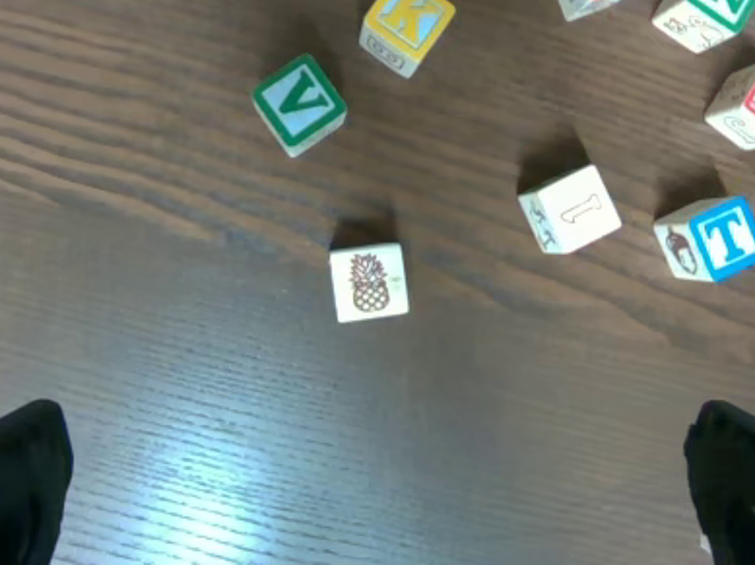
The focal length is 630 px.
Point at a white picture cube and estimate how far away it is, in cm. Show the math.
Pixel: (569, 206)
Edge pixels: (534, 229), (607, 194)
Apparent size = sqrt((607 - 534)^2 + (229 - 194)^2) = 81 px
Real size: about 3.5 cm
Depth = focal length * real size / apparent size = 630 * 3.5 / 81 = 27.2 cm
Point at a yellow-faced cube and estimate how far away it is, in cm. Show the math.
Pixel: (410, 18)
Edge pixels: (374, 2), (433, 44)
Apparent size = sqrt((433 - 374)^2 + (44 - 2)^2) = 72 px
Real size: about 3.1 cm
Depth = focal length * real size / apparent size = 630 * 3.1 / 72 = 27.1 cm
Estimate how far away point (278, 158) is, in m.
0.293
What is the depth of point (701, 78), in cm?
31.6
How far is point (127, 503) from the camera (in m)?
0.280
